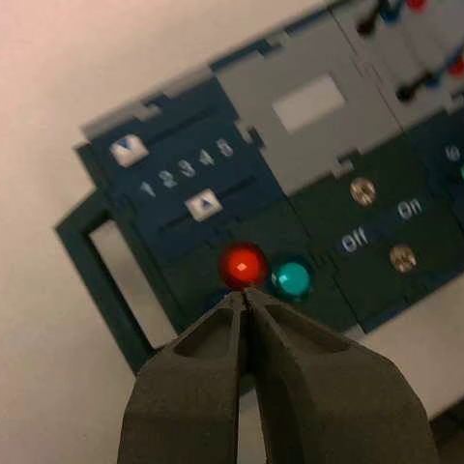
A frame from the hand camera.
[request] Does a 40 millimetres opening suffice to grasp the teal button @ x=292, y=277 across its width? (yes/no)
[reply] yes
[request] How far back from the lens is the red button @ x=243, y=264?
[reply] 27.3 centimetres
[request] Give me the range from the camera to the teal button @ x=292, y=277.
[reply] 27.6 centimetres
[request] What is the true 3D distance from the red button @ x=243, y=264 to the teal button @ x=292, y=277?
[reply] 3.4 centimetres
